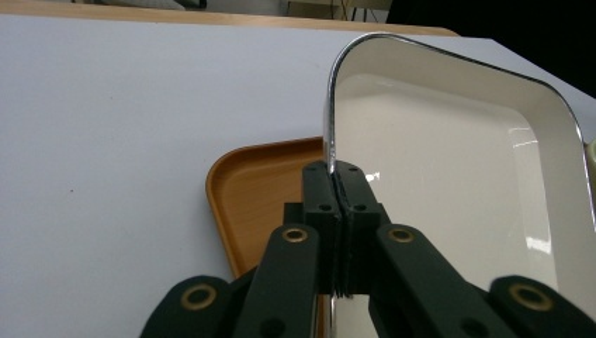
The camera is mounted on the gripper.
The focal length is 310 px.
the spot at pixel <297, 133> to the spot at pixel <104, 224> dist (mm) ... 145
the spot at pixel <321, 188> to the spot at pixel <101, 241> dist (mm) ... 121
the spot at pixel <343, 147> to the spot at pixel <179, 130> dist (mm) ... 121
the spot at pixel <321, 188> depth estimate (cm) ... 9.4
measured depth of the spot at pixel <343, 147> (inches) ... 6.7
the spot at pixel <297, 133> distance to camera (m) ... 0.245
